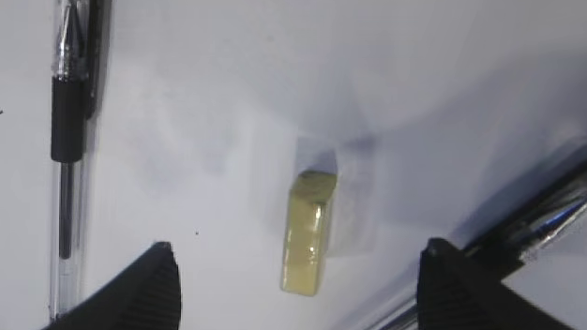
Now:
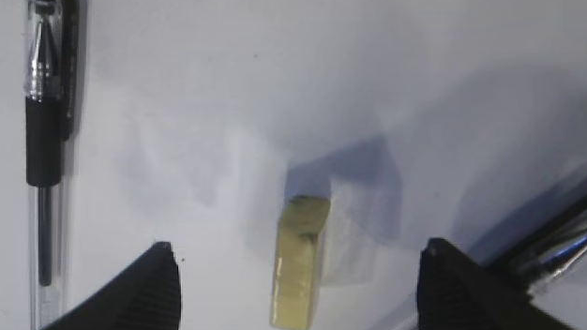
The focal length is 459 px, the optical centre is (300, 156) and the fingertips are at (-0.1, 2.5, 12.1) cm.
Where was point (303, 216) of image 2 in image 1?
[312, 188]
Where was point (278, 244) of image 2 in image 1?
[288, 212]
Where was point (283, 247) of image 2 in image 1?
[293, 216]
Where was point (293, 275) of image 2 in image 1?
[303, 241]
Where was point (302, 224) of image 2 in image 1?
[311, 194]
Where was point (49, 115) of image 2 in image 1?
[73, 94]
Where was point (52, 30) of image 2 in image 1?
[79, 14]
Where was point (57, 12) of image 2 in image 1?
out of view
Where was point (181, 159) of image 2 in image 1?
[195, 136]
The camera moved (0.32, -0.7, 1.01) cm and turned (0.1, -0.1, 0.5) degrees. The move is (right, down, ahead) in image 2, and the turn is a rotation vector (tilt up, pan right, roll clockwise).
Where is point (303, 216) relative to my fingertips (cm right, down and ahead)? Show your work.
Match in image 1: (312, 188)
Lens distortion: small
With the camera's turn undone = (312, 188) rotated by (-0.1, 0.1, -0.5) degrees = (313, 189)
Disparity in y = 189 − 216 = -27 px
Pixels from centre = 189 − 156 = 33 px
Depth = (focal length × move down − pixels from centre × move ahead) / disparity = (459 × (-0.7) − 33 × 1.01) / (-27) = (-321.3 − 33.33) / (-27) = -354.63 / (-27) = 13.1 cm
Right of the camera = (x − centre x) × depth / focal length = (303 − 300) × 13.1 / 459 = 0.1 cm
Down from the camera = (y − centre y) × depth / focal length = (216 − 156) × 13.1 / 459 = 1.7 cm
From the fingertips = (right, down, depth) − fingertips = (0.1, 1.7, 13.1) − (-0.1, 2.5, 12.1) = (0.2, -0.8, 1.0) cm
Is that point where the fingertips would close? maybe
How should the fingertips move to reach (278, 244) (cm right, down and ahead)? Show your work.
Match in image 1: (288, 212)
Lens distortion: small
With the camera's turn undone = (288, 212) rotated by (-0.1, 0.1, -0.5) degrees = (289, 213)
Disparity in y = 213 − 244 = -31 px
Pixels from centre = 213 − 156 = 57 px
Depth = (focal length × move down − pixels from centre × move ahead) / disparity = (459 × (-0.7) − 57 × 1.01) / (-31) = (-321.3 − 57.57) / (-31) = -378.87 / (-31) = 12.2 cm
Right of the camera = (x − centre x) × depth / focal length = (278 − 300) × 12.2 / 459 = -0.6 cm
Down from the camera = (y − centre y) × depth / focal length = (244 − 156) × 12.2 / 459 = 2.3 cm
From the fingertips = (right, down, depth) − fingertips = (-0.6, 2.3, 12.2) − (-0.1, 2.5, 12.1) = (-0.5, -0.2, 0.1) cm
Is that point where the fingertips would close? yes
